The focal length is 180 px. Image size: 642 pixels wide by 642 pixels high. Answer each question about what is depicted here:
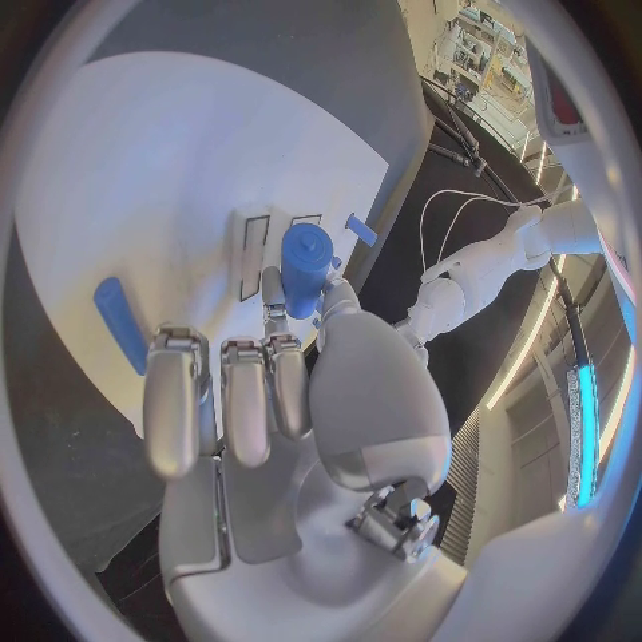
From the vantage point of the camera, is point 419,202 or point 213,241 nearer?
point 213,241

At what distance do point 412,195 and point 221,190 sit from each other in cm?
69.4

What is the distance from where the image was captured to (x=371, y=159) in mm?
198

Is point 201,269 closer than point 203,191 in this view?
No

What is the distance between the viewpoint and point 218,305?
0.129 metres

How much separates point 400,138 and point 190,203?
342mm

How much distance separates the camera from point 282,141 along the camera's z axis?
9.4cm

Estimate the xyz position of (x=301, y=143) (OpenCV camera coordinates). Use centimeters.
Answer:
(-0.9, -10.2, 10.6)

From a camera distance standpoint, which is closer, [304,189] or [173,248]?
[173,248]

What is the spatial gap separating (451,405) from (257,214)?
3.935 feet

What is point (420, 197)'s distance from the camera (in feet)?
1.749

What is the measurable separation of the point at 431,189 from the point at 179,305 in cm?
74.9

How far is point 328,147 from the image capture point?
128 millimetres

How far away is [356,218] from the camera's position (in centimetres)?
22.4

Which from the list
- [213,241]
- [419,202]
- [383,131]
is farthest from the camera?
[419,202]

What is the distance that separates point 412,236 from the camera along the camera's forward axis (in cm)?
60.4

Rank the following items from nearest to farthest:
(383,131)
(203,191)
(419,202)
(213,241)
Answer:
(203,191)
(213,241)
(383,131)
(419,202)

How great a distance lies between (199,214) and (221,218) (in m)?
0.015

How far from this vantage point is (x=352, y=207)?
230mm

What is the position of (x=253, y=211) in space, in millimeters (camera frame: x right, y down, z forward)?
(-41, -59, 109)

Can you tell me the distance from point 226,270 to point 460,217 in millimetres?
754

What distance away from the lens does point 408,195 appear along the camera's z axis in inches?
21.80

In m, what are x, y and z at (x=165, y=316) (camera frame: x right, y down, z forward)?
(-0.094, -0.002, 0.090)
